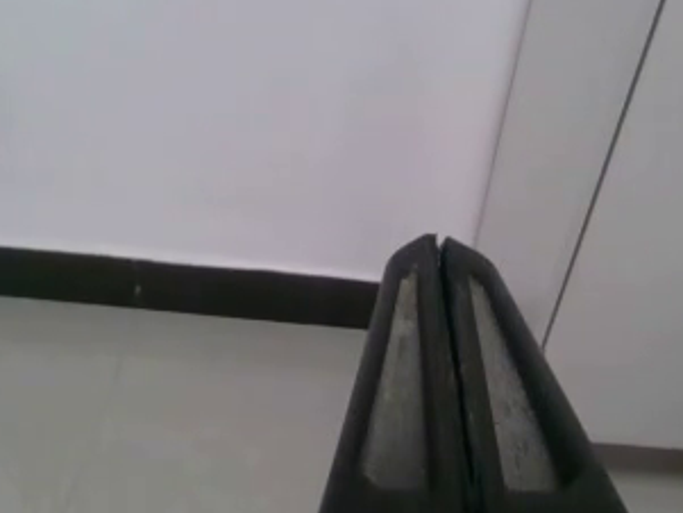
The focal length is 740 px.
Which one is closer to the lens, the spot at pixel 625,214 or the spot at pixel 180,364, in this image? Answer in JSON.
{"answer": "spot at pixel 625,214"}

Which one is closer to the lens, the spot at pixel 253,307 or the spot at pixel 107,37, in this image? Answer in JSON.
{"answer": "spot at pixel 107,37"}

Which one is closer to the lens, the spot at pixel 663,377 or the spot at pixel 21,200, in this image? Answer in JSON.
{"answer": "spot at pixel 663,377"}

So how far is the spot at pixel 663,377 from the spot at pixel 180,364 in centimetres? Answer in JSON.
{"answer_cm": 35.0}

